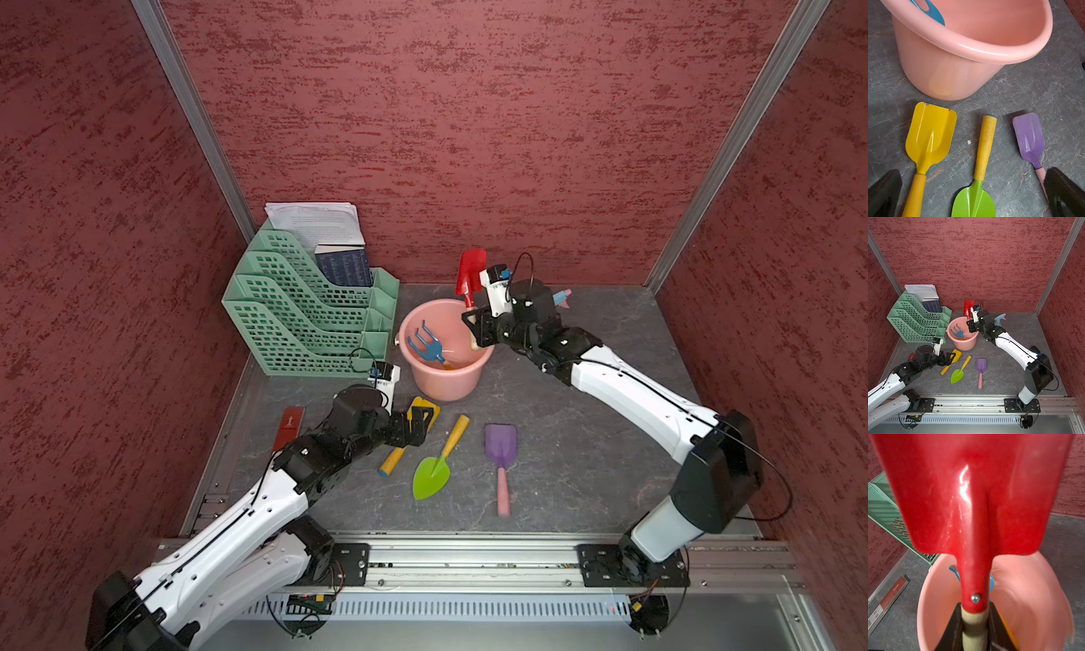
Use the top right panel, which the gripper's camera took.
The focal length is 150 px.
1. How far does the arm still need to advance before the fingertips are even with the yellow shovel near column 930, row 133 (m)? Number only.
0.132
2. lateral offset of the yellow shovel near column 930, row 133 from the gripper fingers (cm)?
left: 7.0
